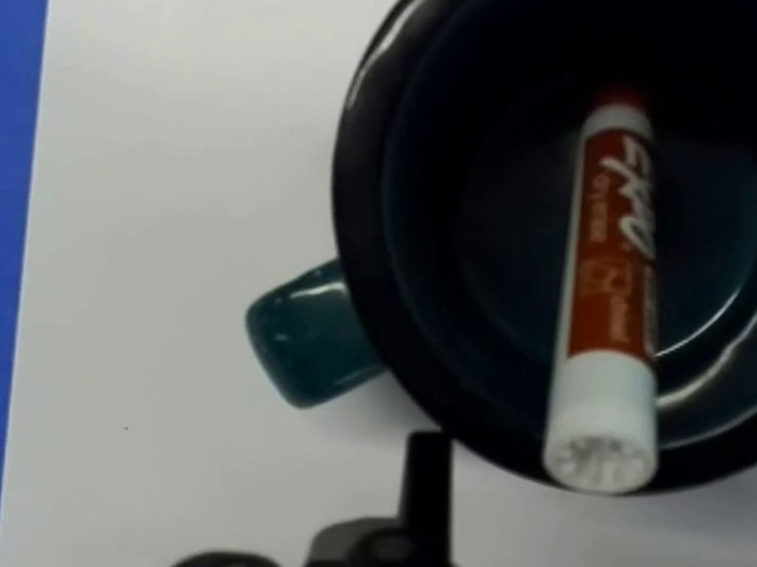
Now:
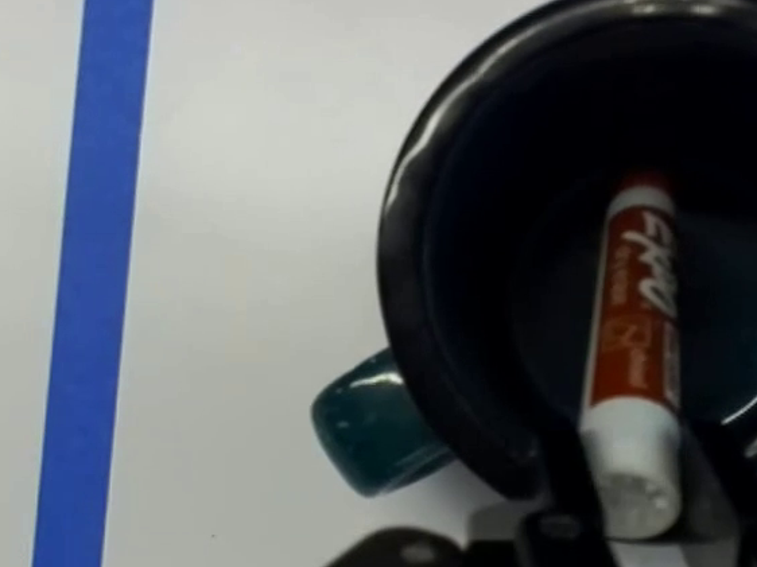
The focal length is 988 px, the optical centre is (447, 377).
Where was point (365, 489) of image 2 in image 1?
[300, 402]
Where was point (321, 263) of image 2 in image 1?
[256, 143]
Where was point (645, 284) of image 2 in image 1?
[626, 222]
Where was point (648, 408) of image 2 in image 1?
[628, 364]
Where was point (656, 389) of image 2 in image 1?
[637, 343]
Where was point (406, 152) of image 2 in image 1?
[372, 50]
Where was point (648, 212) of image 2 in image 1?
[628, 137]
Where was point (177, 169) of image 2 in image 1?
[94, 21]
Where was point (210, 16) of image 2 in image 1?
out of view
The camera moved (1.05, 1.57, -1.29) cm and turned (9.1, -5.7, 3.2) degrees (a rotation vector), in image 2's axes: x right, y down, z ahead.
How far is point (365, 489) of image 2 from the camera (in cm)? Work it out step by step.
Same point in image 1: (300, 402)
Lens distortion: small
Without the rotation = (300, 402) rotated by (-9.1, 5.7, -3.2) degrees = (404, 566)
Parallax in y = 566 - 489 = 77 px
Pixels from centre = 566 - 377 = 189 px
Depth = (focal length * move down - pixels from centre * move ahead) / parallax = (988 * 1.57 - 189 * (-1.29)) / 77 = (1551.16 - (-243.81)) / 77 = 1794.97 / 77 = 23.3 cm
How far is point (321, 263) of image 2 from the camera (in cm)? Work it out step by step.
Same point in image 1: (256, 143)
Lens distortion: small
Without the rotation = (256, 143) rotated by (-9.1, 5.7, -3.2) degrees = (352, 314)
Parallax in y = 314 - 263 = 51 px
Pixels from centre = 314 - 377 = -63 px
Depth = (focal length * move down - pixels from centre * move ahead) / parallax = (988 * 1.57 - (-63) * (-1.29)) / 51 = (1551.16 - 81.27) / 51 = 1469.89 / 51 = 28.8 cm
